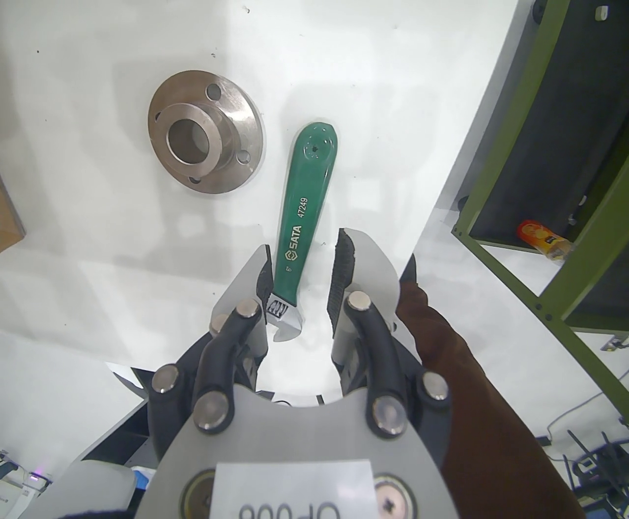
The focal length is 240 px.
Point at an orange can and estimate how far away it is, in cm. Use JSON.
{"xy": [544, 239], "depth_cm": 56.7}
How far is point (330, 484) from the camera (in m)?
0.045
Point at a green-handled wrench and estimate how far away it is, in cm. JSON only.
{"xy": [301, 210], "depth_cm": 12.6}
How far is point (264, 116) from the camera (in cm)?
11.3
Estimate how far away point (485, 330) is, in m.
1.002
